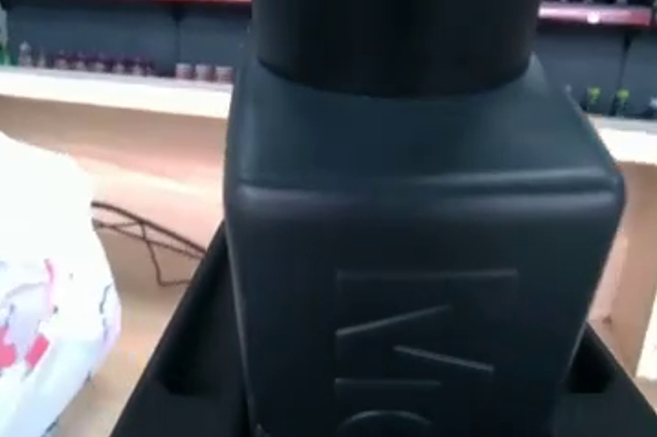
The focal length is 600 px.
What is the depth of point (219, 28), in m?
2.118
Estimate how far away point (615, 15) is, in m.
1.655
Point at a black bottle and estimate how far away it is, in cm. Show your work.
Pixel: (415, 287)
Endpoints: (226, 216), (619, 216)
Size in the image = 619 - 226 = 393 px
Real size ≈ 3.6 cm
Distance from the camera = focal length · real size / size in the image = 600 · 3.6 / 393 = 5.5 cm
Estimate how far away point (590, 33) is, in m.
1.737
